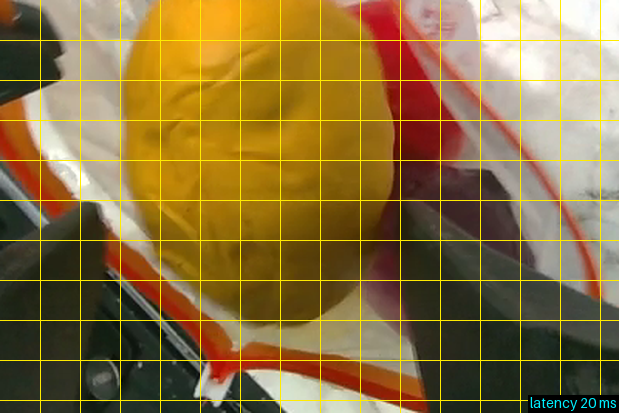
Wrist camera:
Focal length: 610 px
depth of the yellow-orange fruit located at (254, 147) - 4.8 inches
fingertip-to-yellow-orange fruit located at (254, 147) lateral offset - right by 0.1 inches
